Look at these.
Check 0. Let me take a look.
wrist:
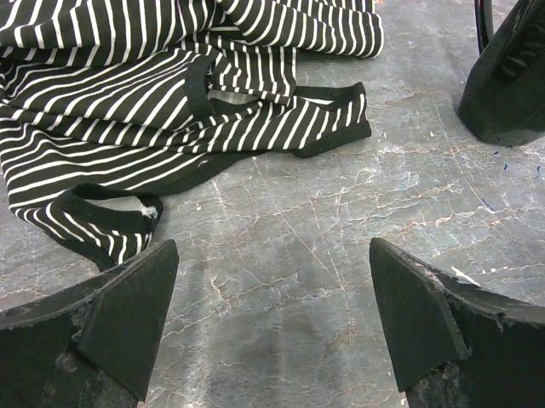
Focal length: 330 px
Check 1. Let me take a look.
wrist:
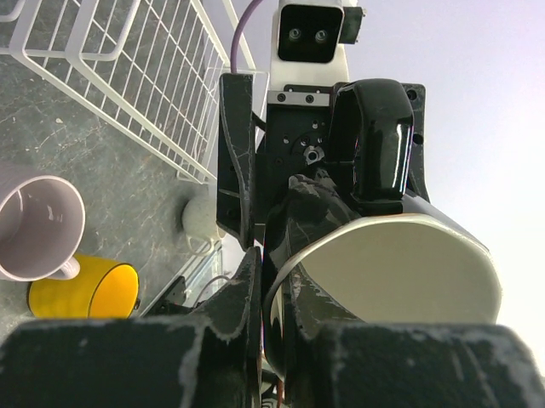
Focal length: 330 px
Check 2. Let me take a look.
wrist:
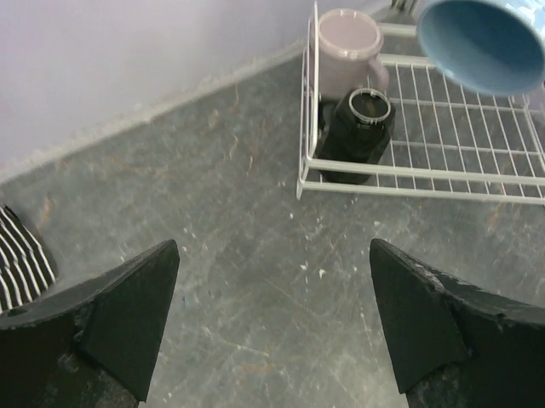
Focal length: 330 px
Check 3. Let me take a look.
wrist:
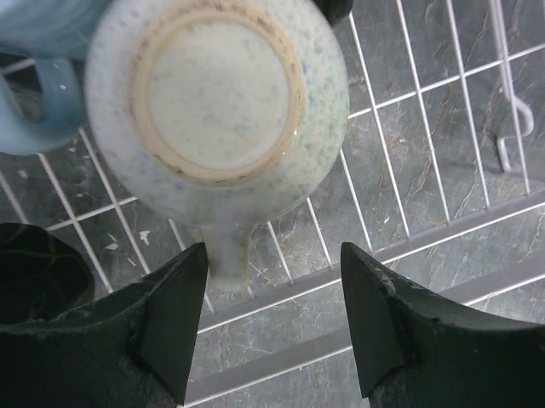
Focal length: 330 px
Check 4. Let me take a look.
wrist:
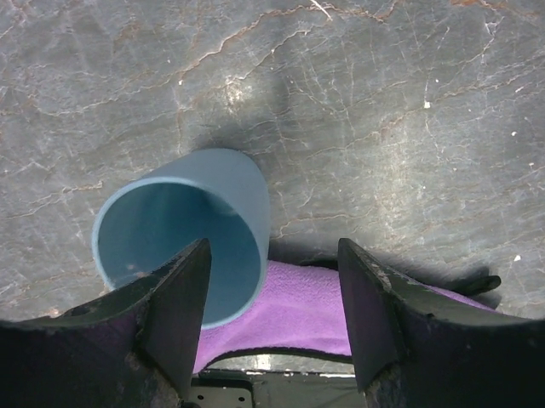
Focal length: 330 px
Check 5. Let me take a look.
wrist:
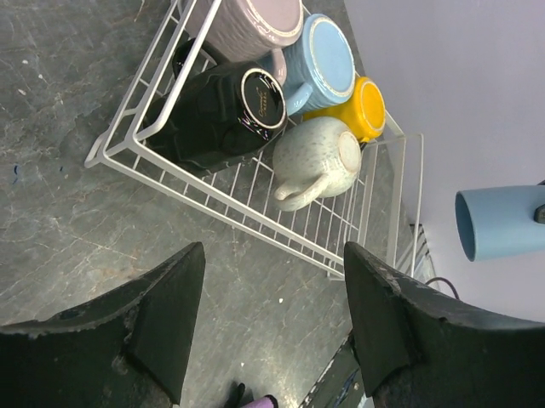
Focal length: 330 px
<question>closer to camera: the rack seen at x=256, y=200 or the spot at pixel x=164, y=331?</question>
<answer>spot at pixel x=164, y=331</answer>
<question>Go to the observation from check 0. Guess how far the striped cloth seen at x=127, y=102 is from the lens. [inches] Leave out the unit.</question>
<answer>7.6</answer>
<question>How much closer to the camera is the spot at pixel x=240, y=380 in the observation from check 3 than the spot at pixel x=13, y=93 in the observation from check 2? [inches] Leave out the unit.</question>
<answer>9.8</answer>
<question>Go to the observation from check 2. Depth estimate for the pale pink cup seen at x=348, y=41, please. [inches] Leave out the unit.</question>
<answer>17.6</answer>
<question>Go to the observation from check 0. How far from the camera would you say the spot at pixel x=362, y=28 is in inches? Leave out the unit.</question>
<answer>11.3</answer>
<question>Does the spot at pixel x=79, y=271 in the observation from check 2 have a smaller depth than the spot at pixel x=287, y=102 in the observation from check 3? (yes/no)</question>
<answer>No.</answer>
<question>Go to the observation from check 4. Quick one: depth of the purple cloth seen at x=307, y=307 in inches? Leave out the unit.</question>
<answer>9.1</answer>
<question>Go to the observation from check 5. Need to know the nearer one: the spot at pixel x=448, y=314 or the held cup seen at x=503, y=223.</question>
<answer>spot at pixel x=448, y=314</answer>
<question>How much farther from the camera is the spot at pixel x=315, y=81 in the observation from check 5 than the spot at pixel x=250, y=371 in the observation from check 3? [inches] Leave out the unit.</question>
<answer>8.1</answer>
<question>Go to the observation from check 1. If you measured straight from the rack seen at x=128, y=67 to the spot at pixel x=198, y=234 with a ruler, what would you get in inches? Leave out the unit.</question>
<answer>13.4</answer>
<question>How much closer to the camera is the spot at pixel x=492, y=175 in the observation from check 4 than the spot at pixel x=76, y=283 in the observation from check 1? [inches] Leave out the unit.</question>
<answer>5.3</answer>
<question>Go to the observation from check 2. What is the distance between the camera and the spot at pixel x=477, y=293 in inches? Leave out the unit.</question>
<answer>3.4</answer>
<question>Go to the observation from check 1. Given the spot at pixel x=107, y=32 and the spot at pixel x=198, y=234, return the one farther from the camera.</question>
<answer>spot at pixel x=198, y=234</answer>
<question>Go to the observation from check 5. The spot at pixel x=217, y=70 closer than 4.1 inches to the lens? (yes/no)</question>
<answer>No.</answer>
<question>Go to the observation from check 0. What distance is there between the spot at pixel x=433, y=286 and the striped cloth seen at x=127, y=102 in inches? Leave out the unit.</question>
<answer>7.3</answer>
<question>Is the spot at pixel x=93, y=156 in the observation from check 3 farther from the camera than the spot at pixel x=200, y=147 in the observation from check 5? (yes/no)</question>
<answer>No.</answer>
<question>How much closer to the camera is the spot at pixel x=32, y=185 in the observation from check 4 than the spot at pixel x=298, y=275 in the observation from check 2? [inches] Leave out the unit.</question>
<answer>7.1</answer>
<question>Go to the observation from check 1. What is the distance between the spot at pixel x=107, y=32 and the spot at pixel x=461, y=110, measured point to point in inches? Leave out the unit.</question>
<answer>25.1</answer>
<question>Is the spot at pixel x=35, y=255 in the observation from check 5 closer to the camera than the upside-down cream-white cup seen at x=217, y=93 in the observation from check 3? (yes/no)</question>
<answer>No.</answer>
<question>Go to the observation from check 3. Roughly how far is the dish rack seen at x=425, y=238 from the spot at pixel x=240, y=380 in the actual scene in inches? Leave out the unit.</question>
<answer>7.1</answer>
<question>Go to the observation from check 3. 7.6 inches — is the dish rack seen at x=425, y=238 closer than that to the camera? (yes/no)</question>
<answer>No.</answer>
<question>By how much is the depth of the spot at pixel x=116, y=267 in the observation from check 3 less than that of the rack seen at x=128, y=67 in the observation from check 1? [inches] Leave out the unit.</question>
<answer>9.0</answer>
